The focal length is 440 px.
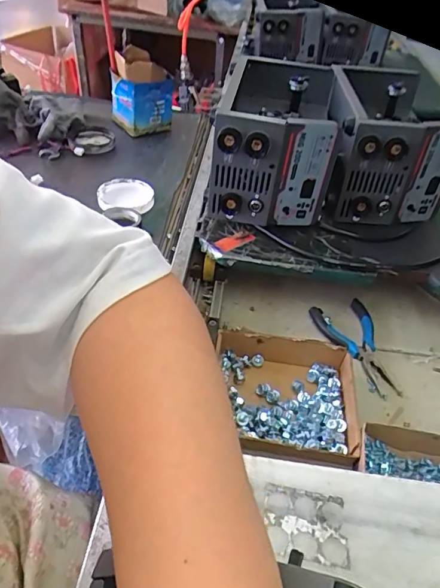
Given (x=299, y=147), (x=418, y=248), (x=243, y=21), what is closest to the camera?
(x=299, y=147)

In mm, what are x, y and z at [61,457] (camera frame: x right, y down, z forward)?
(-257, 265, 713)

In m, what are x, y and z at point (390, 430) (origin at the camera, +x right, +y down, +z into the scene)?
(0.192, 0.154, 0.496)

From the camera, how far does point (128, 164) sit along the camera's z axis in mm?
796

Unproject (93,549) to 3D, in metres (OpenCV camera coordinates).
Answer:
(-0.098, 0.199, 0.342)

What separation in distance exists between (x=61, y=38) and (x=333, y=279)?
227.4cm

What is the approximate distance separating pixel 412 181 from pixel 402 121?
0.315 ft

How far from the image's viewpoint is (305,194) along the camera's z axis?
643 mm

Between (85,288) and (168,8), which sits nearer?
(85,288)

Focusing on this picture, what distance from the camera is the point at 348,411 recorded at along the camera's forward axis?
21.08 inches

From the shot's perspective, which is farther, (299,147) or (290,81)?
(290,81)

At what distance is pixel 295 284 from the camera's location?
2.089ft

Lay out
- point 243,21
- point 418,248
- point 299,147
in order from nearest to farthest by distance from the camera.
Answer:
point 299,147 < point 418,248 < point 243,21

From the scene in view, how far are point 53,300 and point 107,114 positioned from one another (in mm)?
794

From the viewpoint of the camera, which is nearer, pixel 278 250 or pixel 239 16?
pixel 278 250

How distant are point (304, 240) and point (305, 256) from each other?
0.04 meters

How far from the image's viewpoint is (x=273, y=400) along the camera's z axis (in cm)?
54.8

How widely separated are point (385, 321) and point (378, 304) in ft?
0.09

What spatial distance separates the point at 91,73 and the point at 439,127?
5.493ft

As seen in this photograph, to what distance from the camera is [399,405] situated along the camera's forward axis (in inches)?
22.10

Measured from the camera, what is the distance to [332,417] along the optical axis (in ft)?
1.74

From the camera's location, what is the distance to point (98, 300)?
0.732 feet

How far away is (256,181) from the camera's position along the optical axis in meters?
0.63
